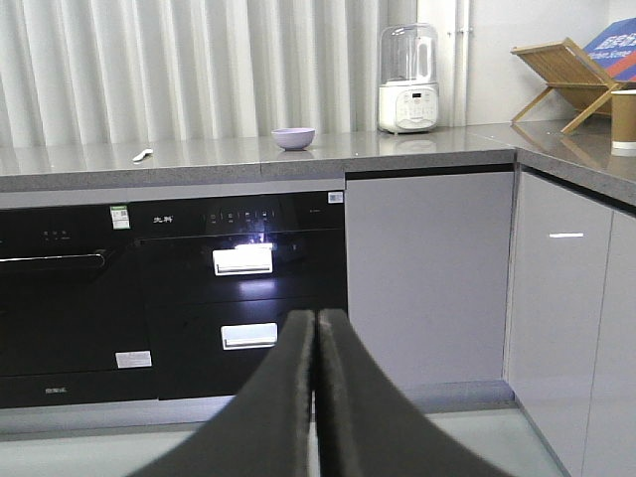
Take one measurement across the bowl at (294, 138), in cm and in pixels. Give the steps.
Physical size: about 11.4 cm
Edge pixels: (273, 138), (312, 138)
Size in the image = 312 - 273 = 39 px
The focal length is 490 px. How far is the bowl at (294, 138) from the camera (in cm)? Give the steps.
Distance from the camera = focal length * physical size / size in the image = 490 * 11.4 / 39 = 143.2 cm
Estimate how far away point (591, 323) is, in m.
1.01
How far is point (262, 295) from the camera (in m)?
1.42
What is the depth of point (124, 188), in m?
1.31
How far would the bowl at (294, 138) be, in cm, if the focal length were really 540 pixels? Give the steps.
Distance from the camera = focal length * physical size / size in the image = 540 * 11.4 / 39 = 157.8 cm
